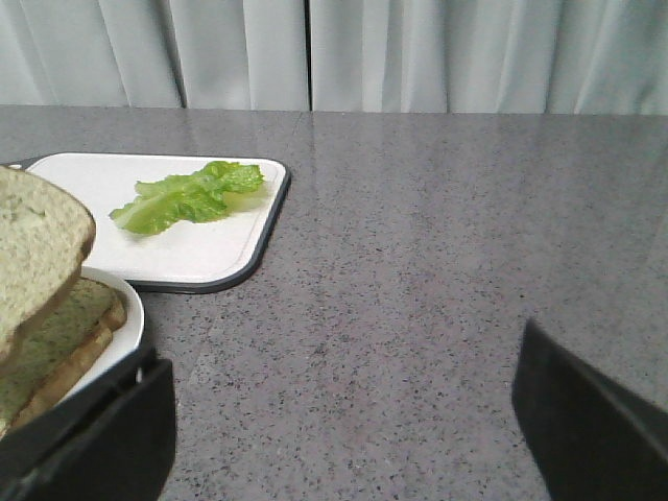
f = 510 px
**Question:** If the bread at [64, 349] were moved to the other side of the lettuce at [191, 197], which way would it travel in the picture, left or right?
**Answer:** Right.

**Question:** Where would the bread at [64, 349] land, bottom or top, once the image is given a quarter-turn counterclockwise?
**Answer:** Bottom.

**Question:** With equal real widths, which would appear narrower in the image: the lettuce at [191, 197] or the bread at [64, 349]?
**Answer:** The lettuce.

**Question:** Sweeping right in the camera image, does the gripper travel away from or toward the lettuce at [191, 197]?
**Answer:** Away from.

